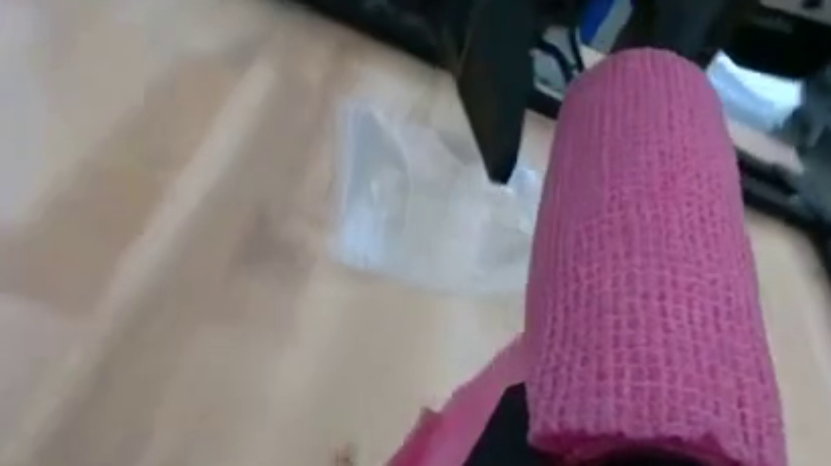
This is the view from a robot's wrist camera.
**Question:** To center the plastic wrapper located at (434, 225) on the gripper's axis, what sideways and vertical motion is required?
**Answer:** 5.6 cm left; 4.3 cm down

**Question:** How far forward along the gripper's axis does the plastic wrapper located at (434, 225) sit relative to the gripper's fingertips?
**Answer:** 32.2 cm

